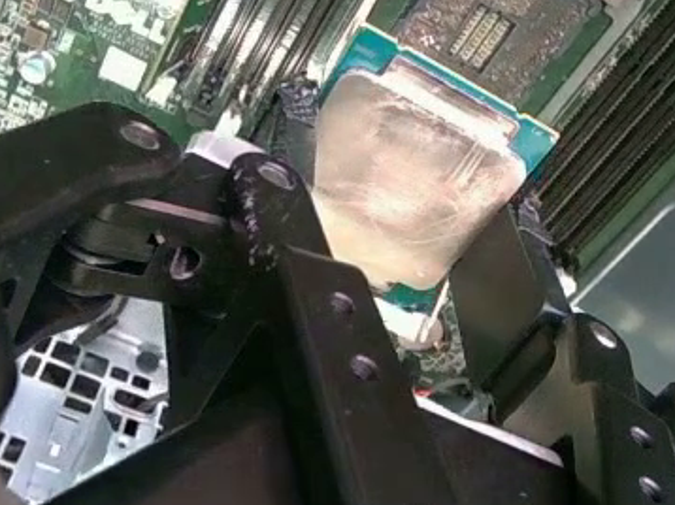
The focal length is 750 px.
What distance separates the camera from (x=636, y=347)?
25.1 cm

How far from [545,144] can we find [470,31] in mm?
99

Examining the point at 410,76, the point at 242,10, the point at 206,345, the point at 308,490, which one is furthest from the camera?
the point at 242,10

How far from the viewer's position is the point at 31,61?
24.4 cm

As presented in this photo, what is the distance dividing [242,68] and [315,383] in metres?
0.183

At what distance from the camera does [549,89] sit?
0.798 feet

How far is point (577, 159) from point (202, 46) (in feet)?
0.434

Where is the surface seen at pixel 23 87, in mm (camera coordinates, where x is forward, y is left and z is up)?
(251, 106, 56)

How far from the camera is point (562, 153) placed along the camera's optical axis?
257 mm

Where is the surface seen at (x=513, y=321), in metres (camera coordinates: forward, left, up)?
(0.131, -0.031, -0.012)

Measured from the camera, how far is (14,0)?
23.3 cm

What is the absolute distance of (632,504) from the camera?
0.081 metres

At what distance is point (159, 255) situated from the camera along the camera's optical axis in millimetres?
105

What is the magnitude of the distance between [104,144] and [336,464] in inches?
2.15

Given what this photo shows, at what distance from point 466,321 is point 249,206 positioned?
59mm

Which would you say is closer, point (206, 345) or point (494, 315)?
point (206, 345)

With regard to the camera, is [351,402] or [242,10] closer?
[351,402]

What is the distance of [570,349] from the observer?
11.4 centimetres

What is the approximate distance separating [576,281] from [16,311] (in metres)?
0.224

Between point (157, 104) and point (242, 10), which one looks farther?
point (157, 104)

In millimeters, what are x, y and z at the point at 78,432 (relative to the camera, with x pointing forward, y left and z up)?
(302, 103, -72)

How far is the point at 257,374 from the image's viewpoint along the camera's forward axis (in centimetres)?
9.2

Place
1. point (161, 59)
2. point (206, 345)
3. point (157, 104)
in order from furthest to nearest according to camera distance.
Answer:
point (157, 104) → point (161, 59) → point (206, 345)
